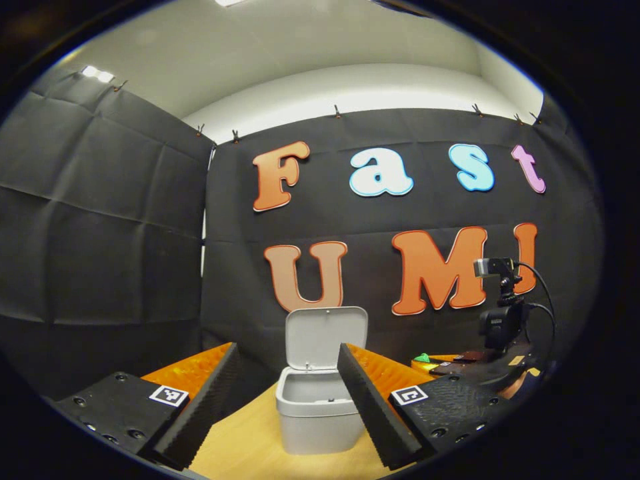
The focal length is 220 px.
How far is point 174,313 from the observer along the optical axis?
0.672 m

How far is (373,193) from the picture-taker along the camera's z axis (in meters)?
0.825

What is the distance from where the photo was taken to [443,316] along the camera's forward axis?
66.7 cm

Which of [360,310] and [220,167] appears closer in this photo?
[360,310]

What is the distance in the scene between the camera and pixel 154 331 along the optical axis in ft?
1.798

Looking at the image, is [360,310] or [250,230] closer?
[360,310]

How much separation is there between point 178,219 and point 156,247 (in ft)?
0.648

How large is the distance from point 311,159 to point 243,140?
20.06 inches

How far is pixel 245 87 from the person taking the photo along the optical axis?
198.4 cm

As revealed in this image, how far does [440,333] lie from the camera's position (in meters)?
0.664

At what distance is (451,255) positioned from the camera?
2.230 feet

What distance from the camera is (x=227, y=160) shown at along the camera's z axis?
107.1 cm

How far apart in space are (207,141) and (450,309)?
1.578 metres

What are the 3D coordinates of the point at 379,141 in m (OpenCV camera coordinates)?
(0.300, -0.524, 0.885)

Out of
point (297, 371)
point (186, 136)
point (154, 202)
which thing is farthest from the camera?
point (186, 136)

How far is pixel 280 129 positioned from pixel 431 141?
820 millimetres

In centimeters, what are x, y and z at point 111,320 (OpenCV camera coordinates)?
(-64.9, 29.8, 38.4)

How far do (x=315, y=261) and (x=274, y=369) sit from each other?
608 mm

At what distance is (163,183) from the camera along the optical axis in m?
0.712

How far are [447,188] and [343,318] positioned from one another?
2.261 ft

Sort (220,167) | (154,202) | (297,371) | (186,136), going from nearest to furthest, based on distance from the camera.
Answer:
(297,371), (154,202), (186,136), (220,167)

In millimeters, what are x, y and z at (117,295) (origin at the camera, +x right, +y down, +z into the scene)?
(-648, 209, 433)

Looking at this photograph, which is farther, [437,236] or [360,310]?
[437,236]
